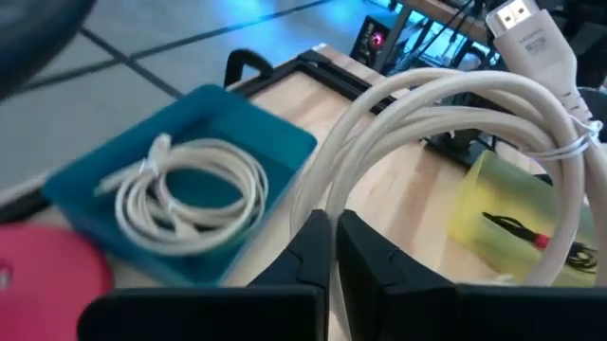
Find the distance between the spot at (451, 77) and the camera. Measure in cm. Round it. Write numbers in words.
eleven centimetres
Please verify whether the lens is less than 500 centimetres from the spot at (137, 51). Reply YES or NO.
YES
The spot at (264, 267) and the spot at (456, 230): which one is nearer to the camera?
the spot at (264, 267)
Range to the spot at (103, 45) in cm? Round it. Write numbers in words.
two hundred four centimetres
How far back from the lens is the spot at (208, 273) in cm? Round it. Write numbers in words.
thirty-two centimetres
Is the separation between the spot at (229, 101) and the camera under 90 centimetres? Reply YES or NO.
YES
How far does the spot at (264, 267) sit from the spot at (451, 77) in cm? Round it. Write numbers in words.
thirty centimetres
